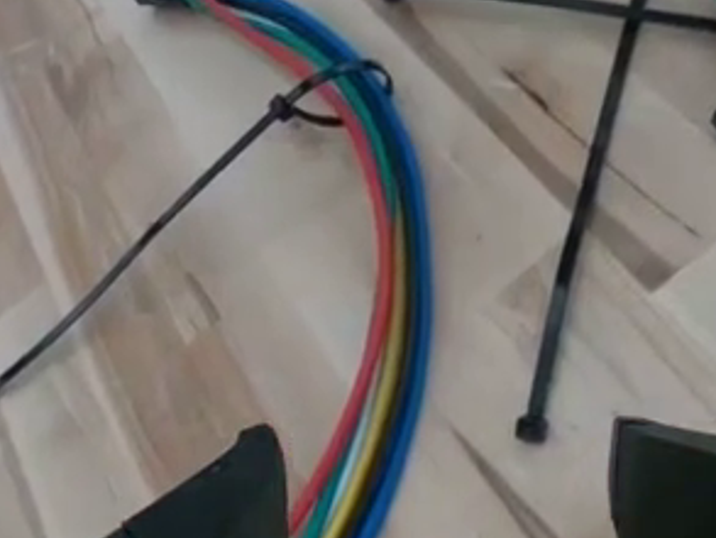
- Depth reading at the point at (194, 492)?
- approximately 8.4 cm
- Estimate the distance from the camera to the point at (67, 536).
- approximately 29.1 cm
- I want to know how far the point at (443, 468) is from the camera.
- approximately 23.4 cm
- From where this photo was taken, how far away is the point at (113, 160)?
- approximately 35.3 cm
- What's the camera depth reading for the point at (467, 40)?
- approximately 28.7 cm
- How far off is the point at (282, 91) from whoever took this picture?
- approximately 32.0 cm
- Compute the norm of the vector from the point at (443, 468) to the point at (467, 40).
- approximately 15.1 cm
